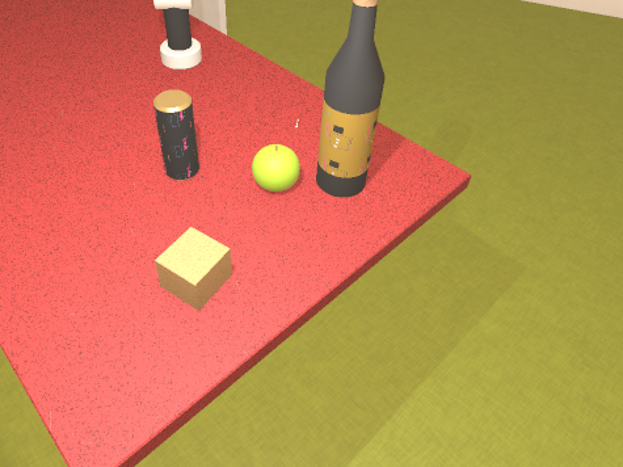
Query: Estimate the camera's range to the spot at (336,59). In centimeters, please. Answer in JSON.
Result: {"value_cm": 62.5}
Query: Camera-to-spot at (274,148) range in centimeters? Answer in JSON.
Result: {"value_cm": 72.7}
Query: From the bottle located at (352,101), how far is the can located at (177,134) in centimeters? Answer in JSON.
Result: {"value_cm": 24.7}
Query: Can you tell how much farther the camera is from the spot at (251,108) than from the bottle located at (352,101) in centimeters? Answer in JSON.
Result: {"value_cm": 26.4}
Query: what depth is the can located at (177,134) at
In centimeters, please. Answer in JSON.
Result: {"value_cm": 69.4}
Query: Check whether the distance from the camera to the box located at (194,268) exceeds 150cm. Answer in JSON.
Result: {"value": false}
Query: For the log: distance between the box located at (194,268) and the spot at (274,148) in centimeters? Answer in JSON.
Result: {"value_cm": 22.5}
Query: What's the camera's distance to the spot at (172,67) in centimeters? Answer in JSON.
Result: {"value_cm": 96.5}
